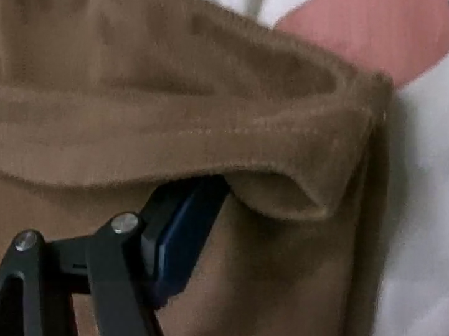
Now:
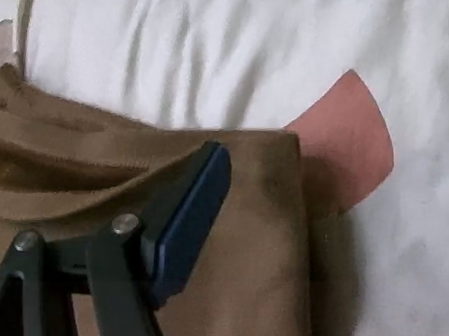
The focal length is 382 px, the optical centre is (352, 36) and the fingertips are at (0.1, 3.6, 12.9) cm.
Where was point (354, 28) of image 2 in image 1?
out of view
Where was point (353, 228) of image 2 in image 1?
[406, 110]
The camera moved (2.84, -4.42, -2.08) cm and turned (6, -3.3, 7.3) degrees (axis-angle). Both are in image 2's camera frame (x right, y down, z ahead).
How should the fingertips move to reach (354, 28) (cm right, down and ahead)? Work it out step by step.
In image 1: out of view, so can't triangulate
Depth ≈ 18.2 cm
Right of the camera = (x − centre x) × depth ÷ focal length = (354 − 352) × 18.2 ÷ 382 = 0.1 cm
Down from the camera = (y − centre y) × depth ÷ focal length = (28 − 36) × 18.2 ÷ 382 = -0.4 cm
From the fingertips = (right, down, depth) − fingertips = (0.1, -0.4, 18.2) − (0.1, 3.6, 12.9) = (0.0, -4.0, 5.3) cm
Is that point where the fingertips would close? no
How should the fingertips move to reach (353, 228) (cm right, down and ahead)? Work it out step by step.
In image 1: (406, 110)
Lens distortion: noticeable, but triangulation still works here
Without the rotation = (406, 110) rotated by (-6, 3.3, -7.3) degrees = (442, 144)
Parallax in x = 442 − 353 = 89 px
Pixels from centre = 442 − 352 = 90 px
Depth = (focal length × move right − pixels from centre × move ahead) ÷ parallax = (382 × 2.84 − 90 × (-2.08)) ÷ 89 = (1084.88 − (-187.2)) ÷ 89 = 1272.08 ÷ 89 = 14.3 cm
Right of the camera ≈ 0.0 cm
Down from the camera ≈ 7.9 cm
From the fingertips = (right, down, depth) − fingertips = (0.0, 7.9, 14.3) − (0.1, 3.6, 12.9) = (-0.1, 4.3, 1.4) cm
Is that point where the fingertips would close? no
